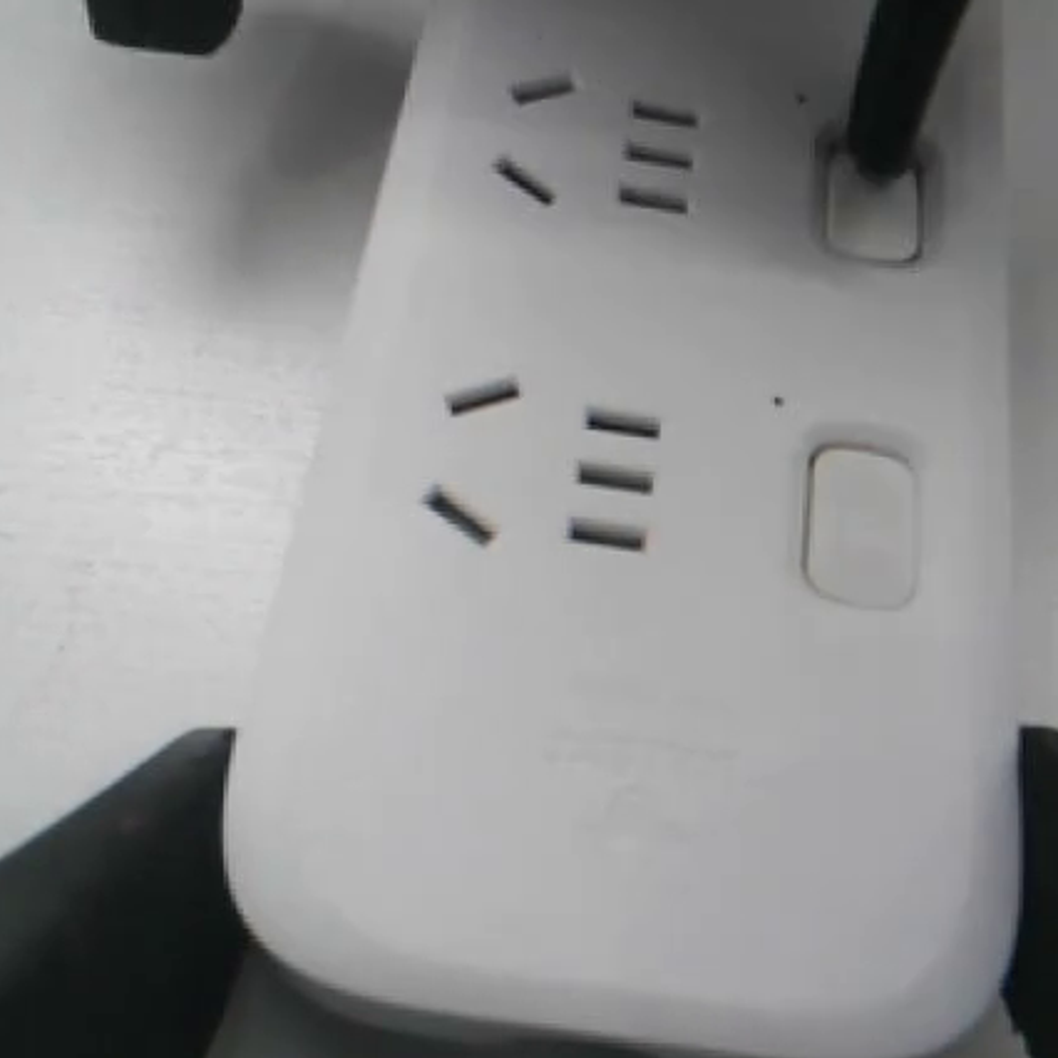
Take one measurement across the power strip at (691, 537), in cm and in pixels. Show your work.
Real span ≈ 7.0 cm
Edges: (296, 537), (1007, 537)
Span in pixels = 1007 − 296 = 711 px
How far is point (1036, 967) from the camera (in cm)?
11.1
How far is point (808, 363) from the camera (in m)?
0.129
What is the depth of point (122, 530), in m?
0.145
